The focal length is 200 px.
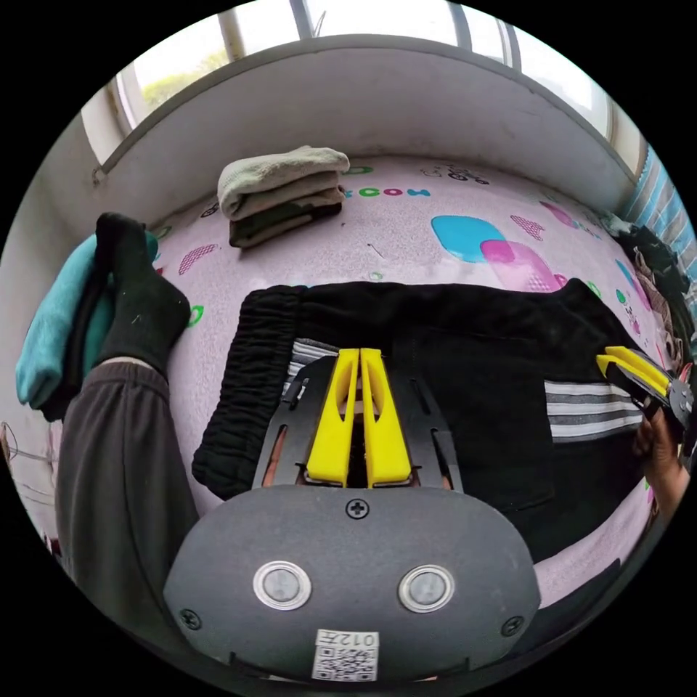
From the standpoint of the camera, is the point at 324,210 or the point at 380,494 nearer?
the point at 380,494

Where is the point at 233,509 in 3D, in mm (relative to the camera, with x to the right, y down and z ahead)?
(-35, 45, 44)

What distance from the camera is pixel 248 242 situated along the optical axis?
360mm

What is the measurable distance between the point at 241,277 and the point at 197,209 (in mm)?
739

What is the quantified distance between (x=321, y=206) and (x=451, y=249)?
27.3 cm

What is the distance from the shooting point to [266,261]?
34.4 centimetres

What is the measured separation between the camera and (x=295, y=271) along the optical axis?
32.0cm

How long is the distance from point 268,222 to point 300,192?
8.7 centimetres

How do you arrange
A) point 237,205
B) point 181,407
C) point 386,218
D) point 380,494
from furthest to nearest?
1. point 386,218
2. point 237,205
3. point 181,407
4. point 380,494

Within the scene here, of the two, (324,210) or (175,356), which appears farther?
(324,210)

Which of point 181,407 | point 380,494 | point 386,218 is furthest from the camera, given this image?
point 386,218

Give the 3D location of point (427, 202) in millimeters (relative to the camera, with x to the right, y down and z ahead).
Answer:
(179, -367, 396)

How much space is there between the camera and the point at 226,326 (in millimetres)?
289

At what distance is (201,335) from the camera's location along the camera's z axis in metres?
0.288

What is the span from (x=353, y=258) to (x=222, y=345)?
0.250m

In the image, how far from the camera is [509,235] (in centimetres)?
33.3

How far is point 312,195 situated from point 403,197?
227 mm

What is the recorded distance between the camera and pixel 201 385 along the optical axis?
24.8cm

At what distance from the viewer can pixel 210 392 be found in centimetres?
24.2

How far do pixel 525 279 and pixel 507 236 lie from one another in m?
0.141

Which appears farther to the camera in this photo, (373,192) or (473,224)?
(373,192)

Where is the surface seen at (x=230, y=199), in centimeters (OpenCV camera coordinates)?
(-22.7, -28.6, 27.3)

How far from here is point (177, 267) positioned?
0.407m
